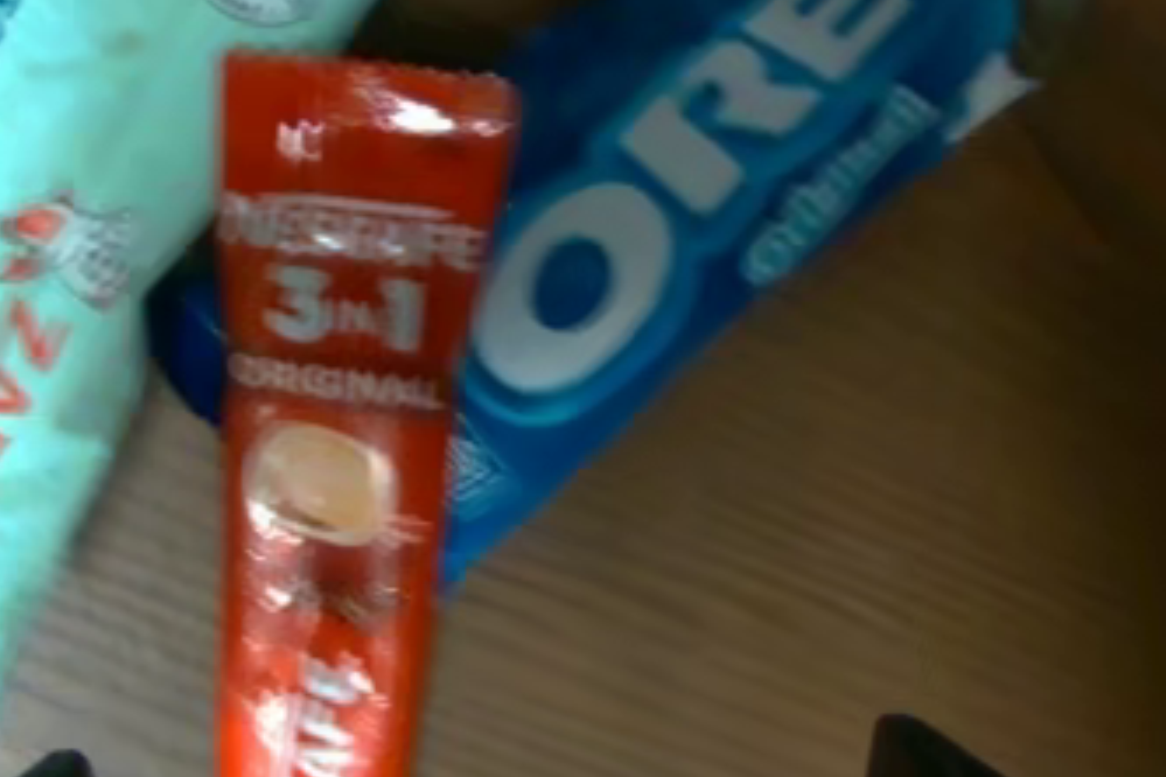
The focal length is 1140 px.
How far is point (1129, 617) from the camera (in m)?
0.21
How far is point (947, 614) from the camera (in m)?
0.20
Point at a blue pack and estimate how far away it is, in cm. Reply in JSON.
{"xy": [772, 78], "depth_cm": 14.2}
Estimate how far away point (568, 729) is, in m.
0.19
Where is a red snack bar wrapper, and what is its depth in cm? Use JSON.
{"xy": [369, 145], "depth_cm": 12.0}
